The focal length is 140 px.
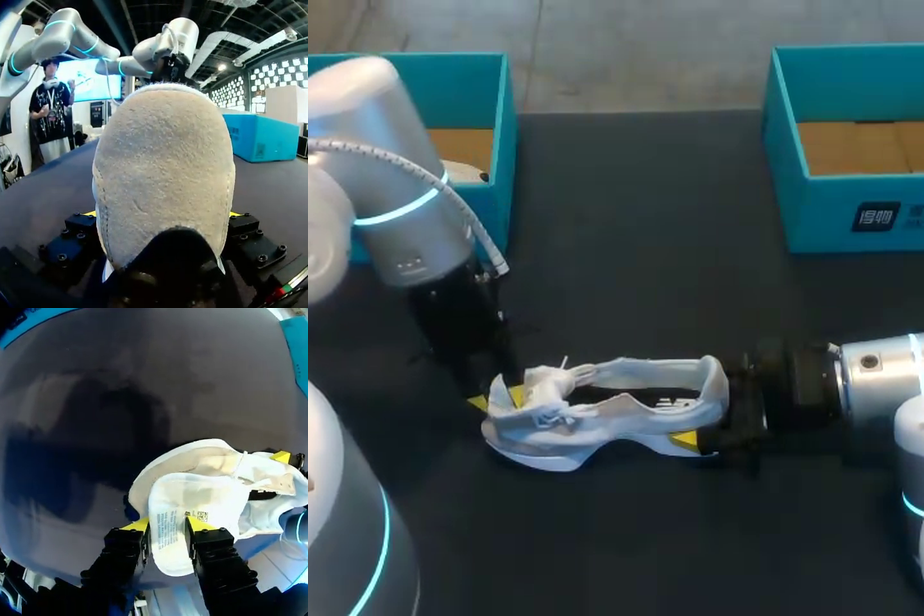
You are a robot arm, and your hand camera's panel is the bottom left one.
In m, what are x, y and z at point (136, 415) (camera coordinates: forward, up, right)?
(0.149, 0.052, -0.020)

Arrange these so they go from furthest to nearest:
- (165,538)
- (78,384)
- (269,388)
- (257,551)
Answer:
(257,551)
(269,388)
(78,384)
(165,538)

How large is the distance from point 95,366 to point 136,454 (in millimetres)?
124

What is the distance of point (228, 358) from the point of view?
5.49 inches

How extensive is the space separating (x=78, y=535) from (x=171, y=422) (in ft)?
0.749

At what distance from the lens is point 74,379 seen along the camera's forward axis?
0.122 m

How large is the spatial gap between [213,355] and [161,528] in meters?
0.226

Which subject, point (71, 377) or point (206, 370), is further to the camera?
point (206, 370)

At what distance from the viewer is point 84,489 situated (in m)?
0.162

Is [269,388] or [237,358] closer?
[237,358]

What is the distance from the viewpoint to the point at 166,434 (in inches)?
6.33

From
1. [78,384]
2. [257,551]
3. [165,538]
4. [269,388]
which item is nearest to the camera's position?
[165,538]

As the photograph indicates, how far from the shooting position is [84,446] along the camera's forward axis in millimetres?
148

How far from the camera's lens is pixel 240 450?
18.5 centimetres

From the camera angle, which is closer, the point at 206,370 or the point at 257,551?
the point at 206,370

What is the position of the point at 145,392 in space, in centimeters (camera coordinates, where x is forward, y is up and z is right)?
(14.3, 8.0, -1.1)

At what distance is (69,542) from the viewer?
0.595 feet

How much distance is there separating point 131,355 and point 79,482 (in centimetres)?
17.1

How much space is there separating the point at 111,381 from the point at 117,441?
0.242 feet

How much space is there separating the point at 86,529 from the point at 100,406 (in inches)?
7.05

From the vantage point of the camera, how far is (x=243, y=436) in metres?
0.179

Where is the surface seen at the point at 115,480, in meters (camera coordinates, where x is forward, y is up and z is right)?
(0.166, -0.024, -0.049)

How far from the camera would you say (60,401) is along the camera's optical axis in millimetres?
127
